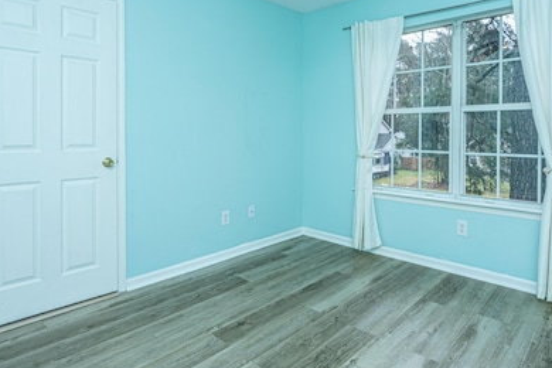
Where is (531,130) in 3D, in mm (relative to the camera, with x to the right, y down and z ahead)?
(1949, -407, 2457)

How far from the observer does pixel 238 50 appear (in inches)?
128

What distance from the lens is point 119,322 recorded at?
2.42 metres

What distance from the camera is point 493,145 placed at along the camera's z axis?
2658 millimetres

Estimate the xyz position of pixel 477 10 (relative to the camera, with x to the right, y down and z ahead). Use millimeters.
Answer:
(1618, -1388, 2500)

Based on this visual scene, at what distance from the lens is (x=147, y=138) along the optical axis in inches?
110

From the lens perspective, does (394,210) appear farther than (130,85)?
Yes

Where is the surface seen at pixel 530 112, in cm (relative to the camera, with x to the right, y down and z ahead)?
(194, -55, 244)

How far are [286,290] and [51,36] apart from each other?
7.78 ft

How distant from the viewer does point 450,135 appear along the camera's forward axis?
2.85 meters

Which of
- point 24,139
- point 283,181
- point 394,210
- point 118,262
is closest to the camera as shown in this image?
point 24,139

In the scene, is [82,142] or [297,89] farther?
[297,89]

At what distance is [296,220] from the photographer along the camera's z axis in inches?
159

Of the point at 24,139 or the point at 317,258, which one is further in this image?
the point at 317,258

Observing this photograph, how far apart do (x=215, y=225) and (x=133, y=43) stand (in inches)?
66.0

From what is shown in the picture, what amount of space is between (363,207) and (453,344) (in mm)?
1522

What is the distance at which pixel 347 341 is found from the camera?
2085mm

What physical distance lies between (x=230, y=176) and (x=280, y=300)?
4.20ft

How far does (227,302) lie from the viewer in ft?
8.53

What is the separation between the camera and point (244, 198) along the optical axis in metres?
3.50

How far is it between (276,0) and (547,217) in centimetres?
304

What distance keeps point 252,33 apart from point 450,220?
2.53 meters

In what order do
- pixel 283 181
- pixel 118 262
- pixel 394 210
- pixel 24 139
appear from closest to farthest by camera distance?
pixel 24 139
pixel 118 262
pixel 394 210
pixel 283 181
